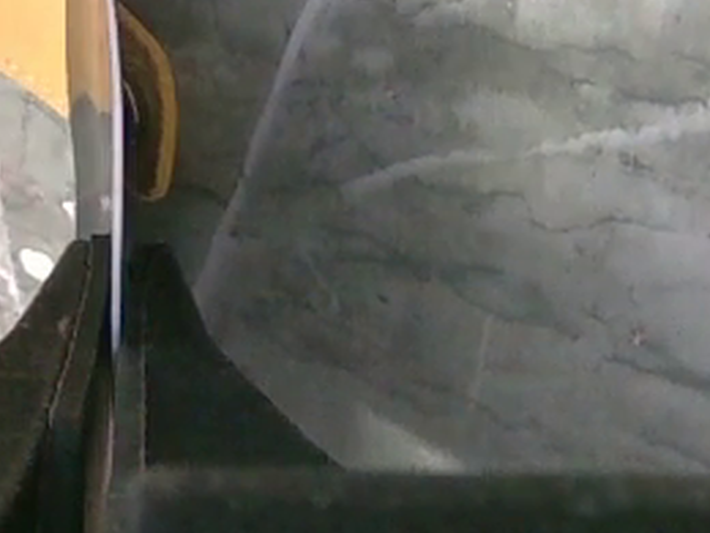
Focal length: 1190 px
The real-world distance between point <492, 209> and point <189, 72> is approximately 4.0 cm.
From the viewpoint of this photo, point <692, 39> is 10.1 cm away.
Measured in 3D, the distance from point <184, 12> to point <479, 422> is 5.6 cm.
